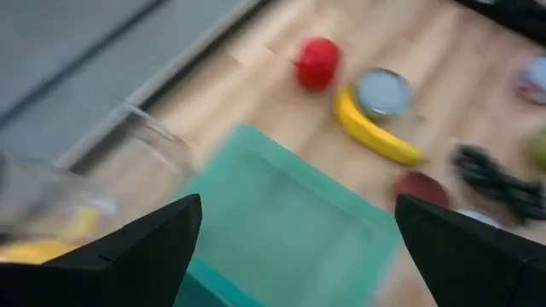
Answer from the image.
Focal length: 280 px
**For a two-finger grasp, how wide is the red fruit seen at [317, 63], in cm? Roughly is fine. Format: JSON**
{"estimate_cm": 6}

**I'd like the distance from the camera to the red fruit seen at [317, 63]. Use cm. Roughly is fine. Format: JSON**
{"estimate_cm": 41}

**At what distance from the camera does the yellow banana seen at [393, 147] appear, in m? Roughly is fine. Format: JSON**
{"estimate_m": 0.41}

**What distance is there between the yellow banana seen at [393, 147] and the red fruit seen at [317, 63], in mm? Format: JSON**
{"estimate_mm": 168}

